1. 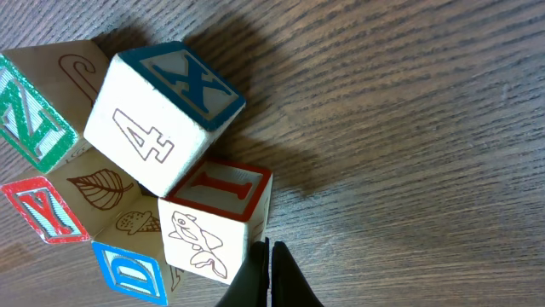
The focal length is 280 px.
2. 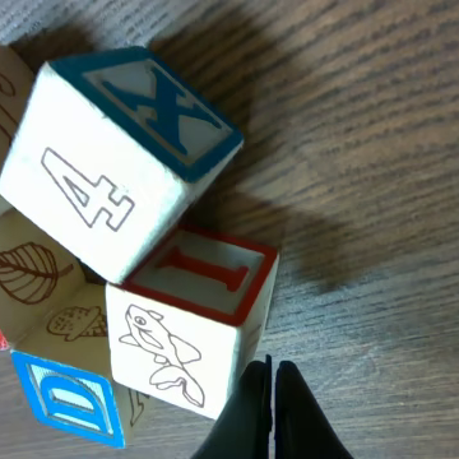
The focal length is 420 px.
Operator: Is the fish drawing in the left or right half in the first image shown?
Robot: Left.
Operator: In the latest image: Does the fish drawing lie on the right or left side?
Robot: Left.
